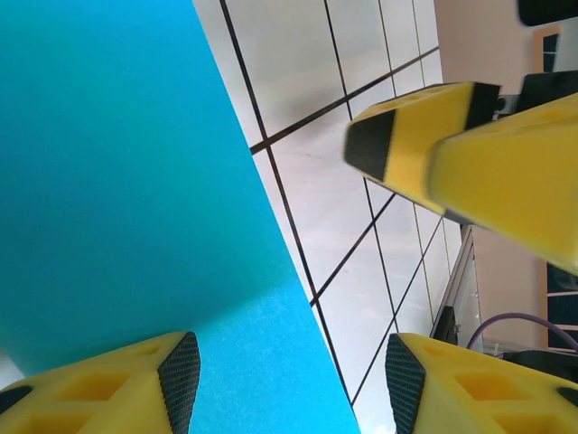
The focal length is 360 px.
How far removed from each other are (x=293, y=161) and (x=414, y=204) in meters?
0.22

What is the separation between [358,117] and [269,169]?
58 millimetres

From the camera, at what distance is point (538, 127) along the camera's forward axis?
0.08 m

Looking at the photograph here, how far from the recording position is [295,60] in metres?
0.20

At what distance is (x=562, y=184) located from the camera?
0.256 ft

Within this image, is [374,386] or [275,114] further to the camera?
[374,386]

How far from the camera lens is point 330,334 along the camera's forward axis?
236 mm

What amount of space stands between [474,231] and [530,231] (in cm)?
62.8

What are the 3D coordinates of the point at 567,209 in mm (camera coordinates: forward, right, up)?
(79, 62, 2)

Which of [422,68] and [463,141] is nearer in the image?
[463,141]

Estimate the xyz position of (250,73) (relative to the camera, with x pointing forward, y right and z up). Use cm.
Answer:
(17.4, -1.8, 7.1)

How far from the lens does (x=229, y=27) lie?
0.535 feet

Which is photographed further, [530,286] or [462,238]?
[530,286]

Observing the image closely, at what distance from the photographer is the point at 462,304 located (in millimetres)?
573

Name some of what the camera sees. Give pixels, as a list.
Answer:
- paper (117,181)

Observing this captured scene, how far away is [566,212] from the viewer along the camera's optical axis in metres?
0.08

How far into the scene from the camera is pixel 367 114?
0.479ft
